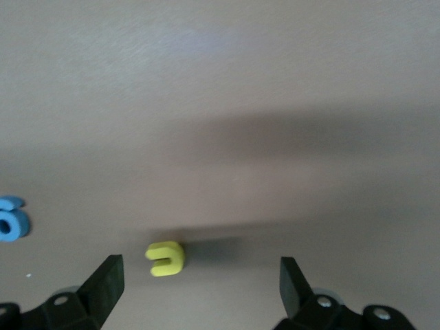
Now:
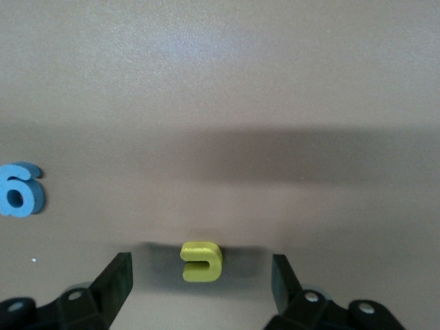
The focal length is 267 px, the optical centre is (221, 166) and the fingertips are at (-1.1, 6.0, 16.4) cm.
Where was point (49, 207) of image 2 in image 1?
[34, 229]
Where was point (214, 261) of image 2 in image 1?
[175, 257]
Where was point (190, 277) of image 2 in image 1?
[158, 272]
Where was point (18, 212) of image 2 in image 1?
[8, 238]
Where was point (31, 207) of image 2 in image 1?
[18, 232]
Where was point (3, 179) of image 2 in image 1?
out of view
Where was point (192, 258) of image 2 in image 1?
[157, 256]
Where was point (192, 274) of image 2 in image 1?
[159, 269]
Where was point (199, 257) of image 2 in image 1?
[162, 255]
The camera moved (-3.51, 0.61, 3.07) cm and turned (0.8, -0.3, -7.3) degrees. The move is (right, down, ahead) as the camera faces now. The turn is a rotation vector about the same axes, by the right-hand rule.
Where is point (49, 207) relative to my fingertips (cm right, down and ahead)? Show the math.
Match in image 1: (34, 229)
Lens distortion: small
With the camera's turn undone = (34, 229) rotated by (-0.8, 0.3, 7.3) degrees = (29, 208)
Parallax in x = 29 - 49 = -20 px
Pixels from centre = 29 - 221 = -192 px
Depth = (focal length × move right - pixels from centre × move ahead) / parallax = (267 × (-3.51) - (-192) × 3.07) / (-20) = (-937.17 - (-589.44)) / (-20) = -347.73 / (-20) = 17.4 cm
Right of the camera ≈ -11.4 cm
Down from the camera ≈ 2.7 cm
Offset = (right, down, depth) - fingertips = (-11.4, 2.7, 17.4) - (-1.1, 6.0, 16.4) = (-10.3, -3.3, 1.0) cm
Between the fingers? no
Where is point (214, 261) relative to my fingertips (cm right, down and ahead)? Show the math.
Match in image 1: (175, 257)
Lens distortion: small
With the camera's turn undone = (175, 257) rotated by (-0.8, 0.3, 7.3) degrees = (165, 255)
Parallax in x = 165 - 214 = -49 px
Pixels from centre = 165 - 221 = -56 px
Depth = (focal length × move right - pixels from centre × move ahead) / parallax = (267 × (-3.51) - (-56) × 3.07) / (-49) = (-937.17 - (-171.92)) / (-49) = -765.25 / (-49) = 15.6 cm
Right of the camera = (x - centre x) × depth / focal length = (214 - 221) × 15.6 / 267 = -0.4 cm
Down from the camera = (y - centre y) × depth / focal length = (261 - 166) × 15.6 / 267 = 5.6 cm
Offset = (right, down, depth) - fingertips = (-0.4, 5.6, 15.6) - (-1.1, 6.0, 16.4) = (0.7, -0.4, -0.8) cm
Between the fingers? yes
